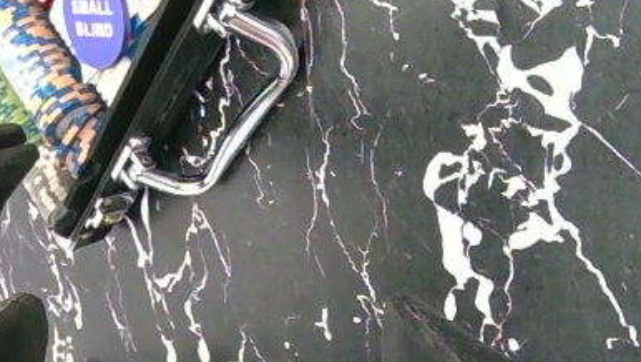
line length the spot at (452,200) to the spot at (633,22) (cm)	8.5
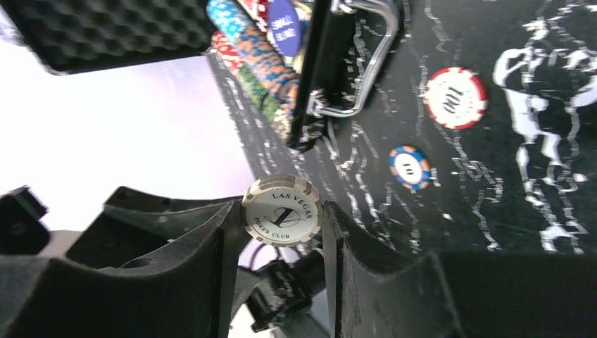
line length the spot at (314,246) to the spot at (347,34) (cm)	38.5
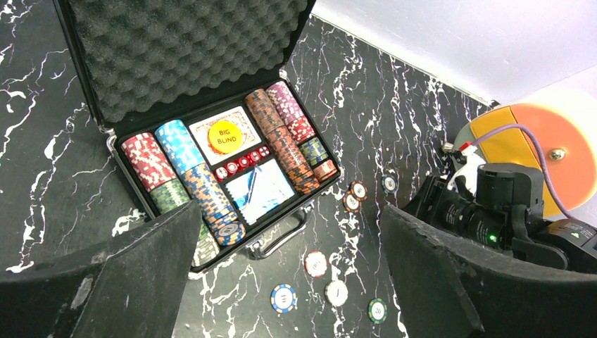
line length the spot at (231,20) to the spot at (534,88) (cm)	88.9
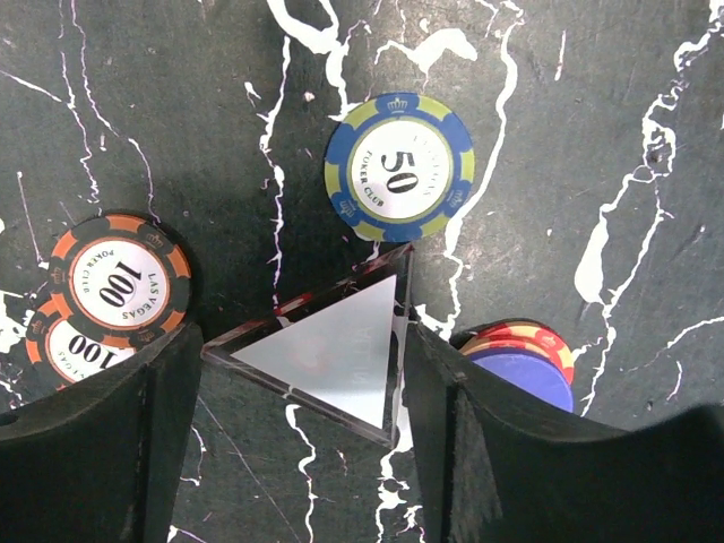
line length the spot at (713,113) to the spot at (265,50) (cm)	11.8
